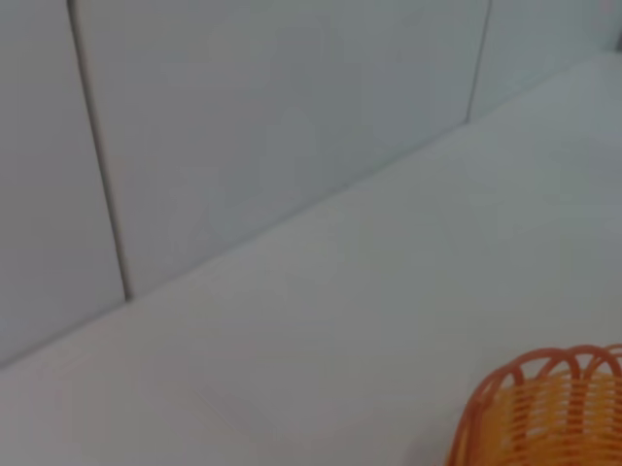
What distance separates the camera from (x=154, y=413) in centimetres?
32.2

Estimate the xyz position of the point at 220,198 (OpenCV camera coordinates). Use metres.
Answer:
(-0.058, -0.026, 0.406)

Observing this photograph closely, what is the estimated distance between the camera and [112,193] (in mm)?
342

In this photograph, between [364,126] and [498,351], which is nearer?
[498,351]

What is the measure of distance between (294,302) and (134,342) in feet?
0.341

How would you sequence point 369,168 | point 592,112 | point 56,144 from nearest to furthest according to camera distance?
1. point 56,144
2. point 369,168
3. point 592,112

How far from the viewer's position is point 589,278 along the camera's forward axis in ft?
1.378

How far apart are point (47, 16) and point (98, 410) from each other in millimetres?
201

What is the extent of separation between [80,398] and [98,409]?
0.014 meters

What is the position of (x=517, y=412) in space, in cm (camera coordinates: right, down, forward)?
(10.6, 8.8, 29.7)

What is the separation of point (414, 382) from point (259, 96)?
0.204 meters

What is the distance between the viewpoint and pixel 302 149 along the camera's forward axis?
445 mm

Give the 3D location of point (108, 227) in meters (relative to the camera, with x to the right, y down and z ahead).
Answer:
(-0.115, -0.005, 0.351)

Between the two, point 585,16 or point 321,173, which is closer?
point 321,173

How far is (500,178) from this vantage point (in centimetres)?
53.0

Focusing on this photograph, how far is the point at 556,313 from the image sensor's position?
0.391 metres

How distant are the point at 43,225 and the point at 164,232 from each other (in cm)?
8.1

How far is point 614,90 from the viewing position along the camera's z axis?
696mm

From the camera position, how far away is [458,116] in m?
0.596

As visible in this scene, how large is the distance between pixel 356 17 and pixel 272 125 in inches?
3.86

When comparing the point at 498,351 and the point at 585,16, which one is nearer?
the point at 498,351

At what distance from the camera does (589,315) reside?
0.389 metres

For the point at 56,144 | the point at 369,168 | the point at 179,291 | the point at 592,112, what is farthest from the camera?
the point at 592,112
